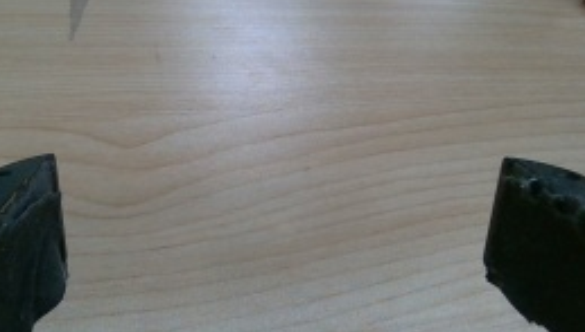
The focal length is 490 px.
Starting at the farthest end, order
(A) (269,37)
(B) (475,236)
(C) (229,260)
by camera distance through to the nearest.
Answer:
(A) (269,37), (B) (475,236), (C) (229,260)

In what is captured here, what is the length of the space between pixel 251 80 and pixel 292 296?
95mm

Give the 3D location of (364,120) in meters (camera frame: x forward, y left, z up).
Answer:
(0.189, -0.026, 0.017)

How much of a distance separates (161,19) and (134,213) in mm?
110

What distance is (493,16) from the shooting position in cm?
26.6

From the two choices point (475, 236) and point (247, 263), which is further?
point (475, 236)

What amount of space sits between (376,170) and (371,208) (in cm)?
1.8

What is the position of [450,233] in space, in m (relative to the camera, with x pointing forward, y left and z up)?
(0.159, -0.048, -0.021)

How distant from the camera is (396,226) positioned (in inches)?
6.15

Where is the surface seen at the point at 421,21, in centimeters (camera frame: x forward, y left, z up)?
(25.1, -6.2, 7.1)

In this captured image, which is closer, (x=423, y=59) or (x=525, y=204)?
(x=525, y=204)

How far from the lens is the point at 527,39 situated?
25.5 centimetres

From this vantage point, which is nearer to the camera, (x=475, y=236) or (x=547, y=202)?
(x=547, y=202)

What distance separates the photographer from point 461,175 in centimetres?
17.9

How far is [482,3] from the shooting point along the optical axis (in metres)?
0.275

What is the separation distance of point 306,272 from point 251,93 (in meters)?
0.079

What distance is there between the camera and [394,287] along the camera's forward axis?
141mm

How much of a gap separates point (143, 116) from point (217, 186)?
4.1 centimetres

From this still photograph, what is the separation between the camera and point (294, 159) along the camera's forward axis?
0.169 m

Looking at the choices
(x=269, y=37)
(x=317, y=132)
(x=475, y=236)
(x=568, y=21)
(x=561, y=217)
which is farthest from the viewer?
(x=568, y=21)

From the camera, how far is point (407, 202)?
0.541ft

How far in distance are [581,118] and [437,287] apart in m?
0.117

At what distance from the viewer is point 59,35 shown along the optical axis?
0.193 m
